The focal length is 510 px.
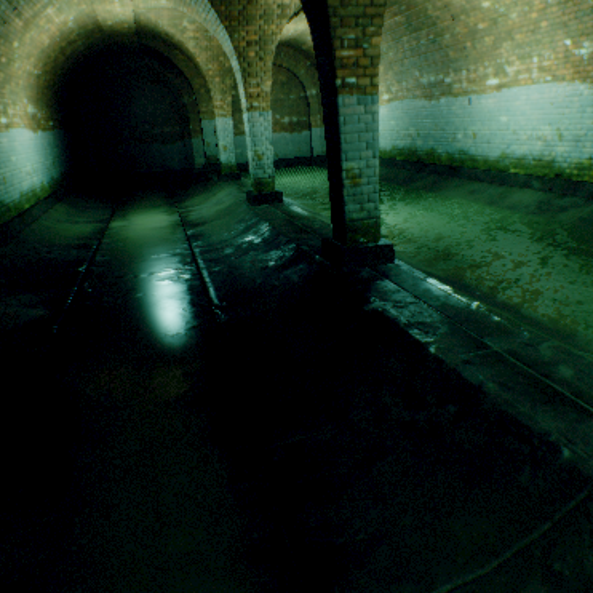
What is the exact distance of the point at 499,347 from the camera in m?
3.59

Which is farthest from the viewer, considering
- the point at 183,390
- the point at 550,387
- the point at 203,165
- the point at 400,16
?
the point at 203,165

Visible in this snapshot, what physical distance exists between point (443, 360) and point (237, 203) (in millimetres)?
8061

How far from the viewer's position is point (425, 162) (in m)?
13.2

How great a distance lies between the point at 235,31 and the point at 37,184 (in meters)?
6.14

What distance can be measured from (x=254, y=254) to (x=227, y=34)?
4.39m

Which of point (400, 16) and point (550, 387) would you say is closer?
point (550, 387)

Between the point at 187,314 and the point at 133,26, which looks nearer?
the point at 187,314

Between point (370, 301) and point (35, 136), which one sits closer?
point (370, 301)

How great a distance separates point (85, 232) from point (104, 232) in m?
0.44

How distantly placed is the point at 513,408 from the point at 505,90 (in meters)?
8.80

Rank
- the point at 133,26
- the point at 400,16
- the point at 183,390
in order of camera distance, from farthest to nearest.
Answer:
the point at 133,26 → the point at 400,16 → the point at 183,390

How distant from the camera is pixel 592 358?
3.69 m

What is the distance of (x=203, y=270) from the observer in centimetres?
720

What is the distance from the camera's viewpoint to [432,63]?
11836 mm

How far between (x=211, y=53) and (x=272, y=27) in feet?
16.0

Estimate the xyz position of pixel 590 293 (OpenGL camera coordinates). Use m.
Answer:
(3.22, 0.06, -5.69)

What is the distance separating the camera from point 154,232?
10718mm

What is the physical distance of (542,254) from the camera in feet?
23.5

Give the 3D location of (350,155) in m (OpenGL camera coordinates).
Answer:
(0.57, 1.49, -5.23)

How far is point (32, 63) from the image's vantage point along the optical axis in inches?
430

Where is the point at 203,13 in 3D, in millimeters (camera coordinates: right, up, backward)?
(-1730, 5285, -8980)

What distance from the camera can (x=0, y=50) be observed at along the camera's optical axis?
8.66m
